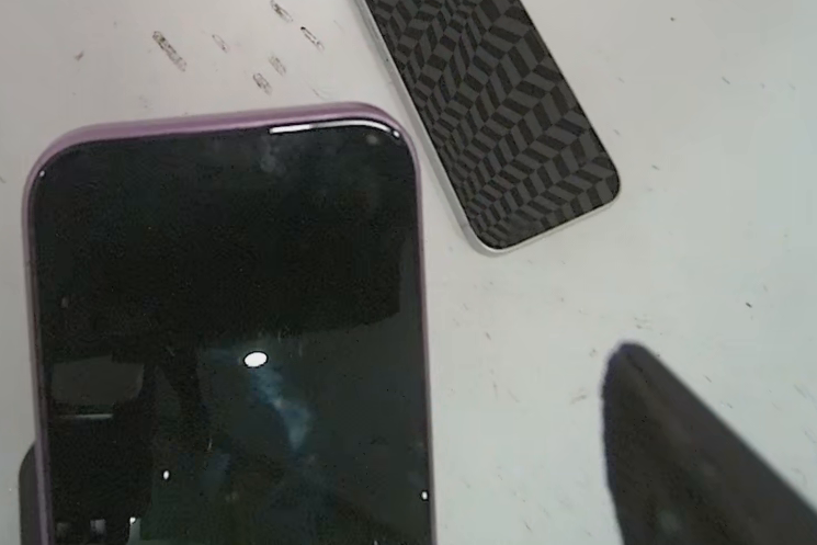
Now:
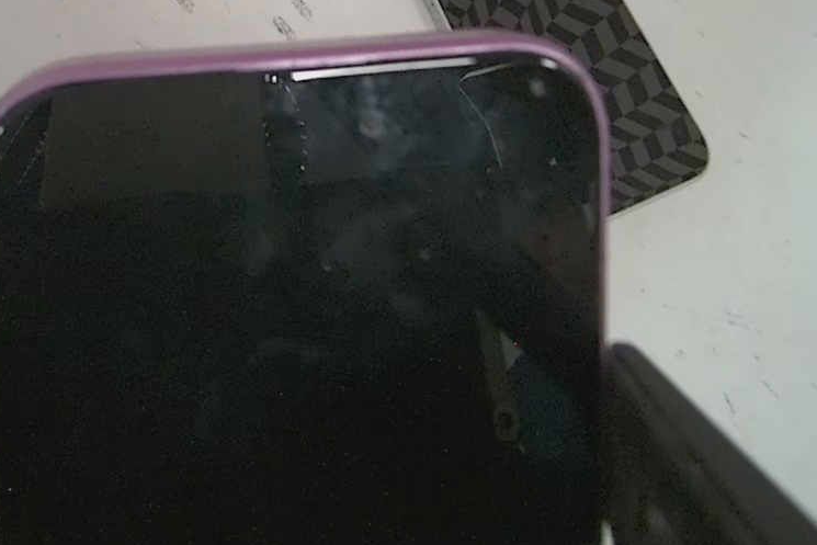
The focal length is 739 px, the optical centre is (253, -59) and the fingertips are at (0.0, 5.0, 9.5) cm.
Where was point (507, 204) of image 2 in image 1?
[382, 238]
